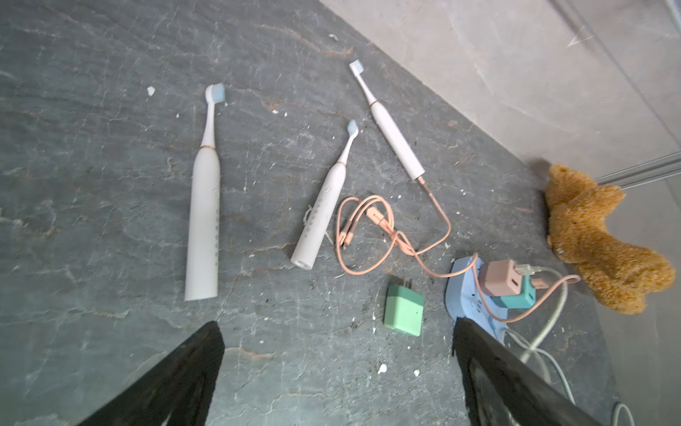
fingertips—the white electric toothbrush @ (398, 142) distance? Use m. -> 0.342
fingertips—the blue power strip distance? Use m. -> 0.296
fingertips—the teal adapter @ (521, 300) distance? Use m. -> 0.340
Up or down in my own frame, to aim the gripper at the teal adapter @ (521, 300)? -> down
